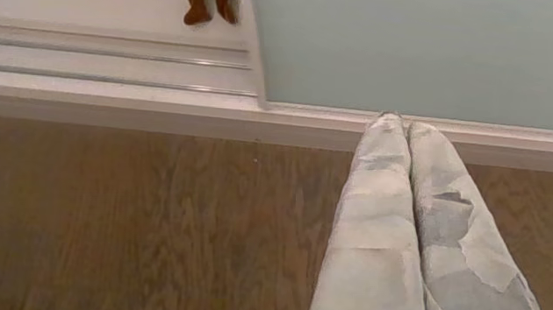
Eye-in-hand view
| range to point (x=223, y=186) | 78.4 cm |
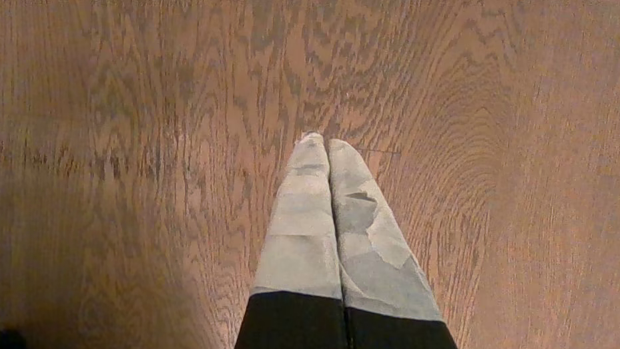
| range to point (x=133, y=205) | 53.9 cm |
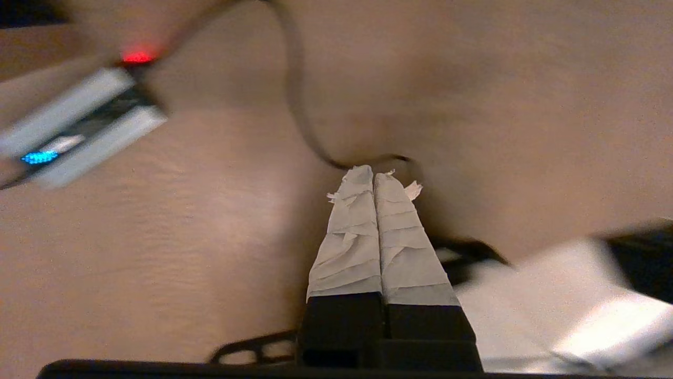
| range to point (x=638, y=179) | 113.7 cm |
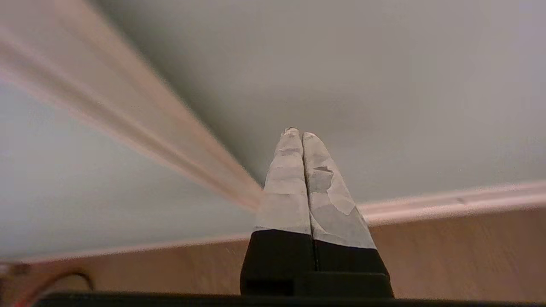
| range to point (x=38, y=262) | 83.3 cm |
